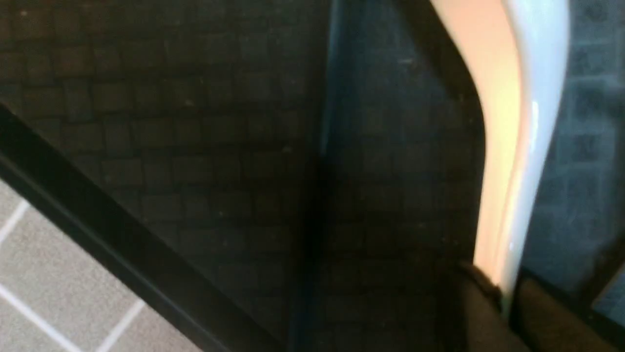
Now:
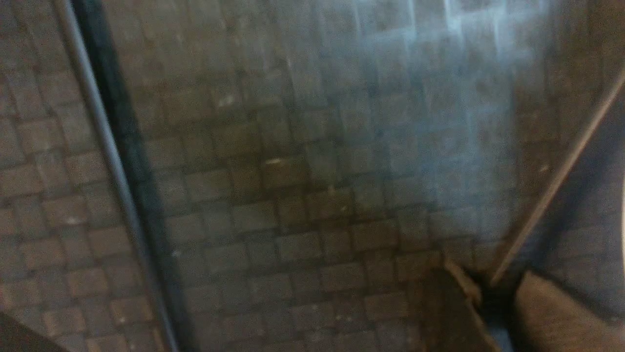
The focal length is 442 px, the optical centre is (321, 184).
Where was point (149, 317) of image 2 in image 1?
[247, 213]
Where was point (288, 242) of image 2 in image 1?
[402, 152]
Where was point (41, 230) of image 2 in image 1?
[158, 111]
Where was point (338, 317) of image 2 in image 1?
[439, 236]
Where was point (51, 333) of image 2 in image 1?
[146, 219]
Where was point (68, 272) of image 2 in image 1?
[176, 157]
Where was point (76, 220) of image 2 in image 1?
[195, 104]
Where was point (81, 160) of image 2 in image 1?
[212, 44]
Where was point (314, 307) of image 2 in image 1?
[416, 223]
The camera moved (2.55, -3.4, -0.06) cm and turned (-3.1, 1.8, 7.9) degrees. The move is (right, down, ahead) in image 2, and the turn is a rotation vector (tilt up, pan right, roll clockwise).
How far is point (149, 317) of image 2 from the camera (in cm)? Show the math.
Match in image 1: (247, 213)
Lens distortion: small
Corrected for the turn = (247, 213) rotated by (3.1, -1.8, -7.9) degrees = (236, 200)
Shift in y = 200 - 317 = -117 px
Pixels from centre = 200 - 184 = 16 px
Depth = (focal length * move down - pixels from centre * move ahead) / shift = (442 * (-3.4) - 16 * (-0.06)) / (-117) = (-1502.8 - (-0.96)) / (-117) = -1501.84 / (-117) = 12.8 cm
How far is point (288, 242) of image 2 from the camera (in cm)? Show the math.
Match in image 1: (402, 152)
Lens distortion: small
Corrected for the turn = (402, 152) rotated by (3.1, -1.8, -7.9) degrees = (381, 118)
Shift in y = 118 - 242 = -124 px
Pixels from centre = 118 - 184 = -66 px
Depth = (focal length * move down - pixels from centre * move ahead) / shift = (442 * (-3.4) - (-66) * (-0.06)) / (-124) = (-1502.8 - 3.96) / (-124) = -1506.76 / (-124) = 12.2 cm
